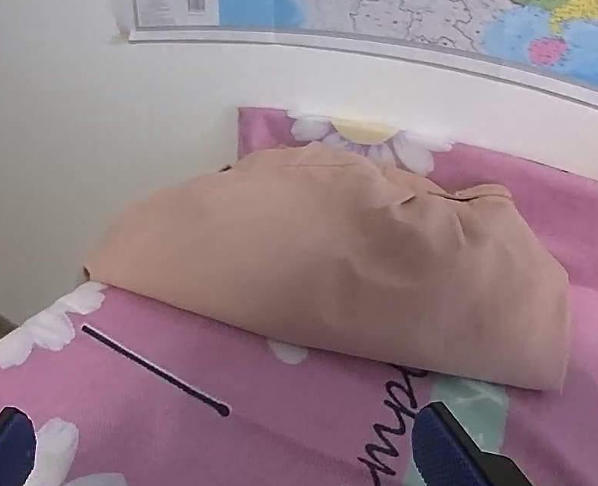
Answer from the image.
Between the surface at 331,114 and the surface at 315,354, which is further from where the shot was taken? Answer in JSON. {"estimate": "surface at 331,114"}
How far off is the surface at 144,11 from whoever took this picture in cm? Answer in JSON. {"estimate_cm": 53.0}
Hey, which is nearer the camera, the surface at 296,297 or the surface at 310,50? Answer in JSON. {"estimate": "surface at 296,297"}
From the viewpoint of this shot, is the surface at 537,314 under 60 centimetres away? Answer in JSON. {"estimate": true}
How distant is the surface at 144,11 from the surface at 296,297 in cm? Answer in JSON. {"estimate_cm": 45.6}
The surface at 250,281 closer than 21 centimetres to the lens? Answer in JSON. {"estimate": false}
